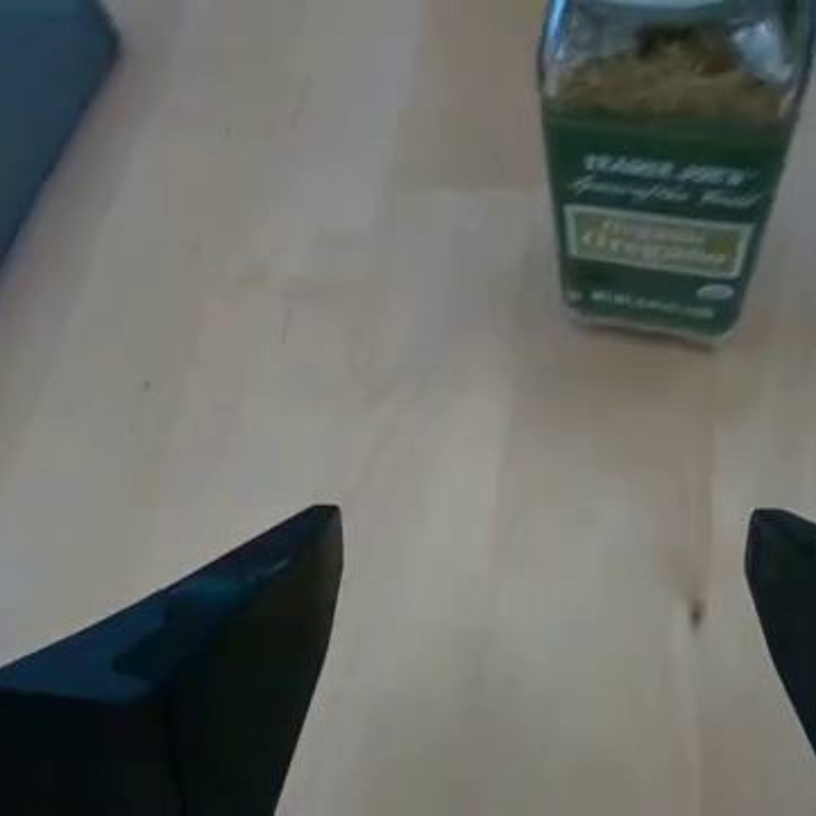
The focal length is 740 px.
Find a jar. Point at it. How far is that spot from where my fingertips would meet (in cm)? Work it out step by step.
Where the fingertips would meet: at (525, 544), depth: about 11.0 cm
Jar: at (674, 75), depth: about 11.6 cm
Ahead = object depth - fingertip depth = 11.6 - 11.0 = 0.6 cm
Right of the fingertips: about 2.4 cm
Down from the fingertips: about -7.3 cm
Total distance = sqrt(ahead^2 + right^2 + down^2) = sqrt(0.6^2 + 2.4^2 + (-7.3)^2) = 7.7 cm
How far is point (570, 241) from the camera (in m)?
0.154
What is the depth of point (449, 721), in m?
0.156
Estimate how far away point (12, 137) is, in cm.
22.8
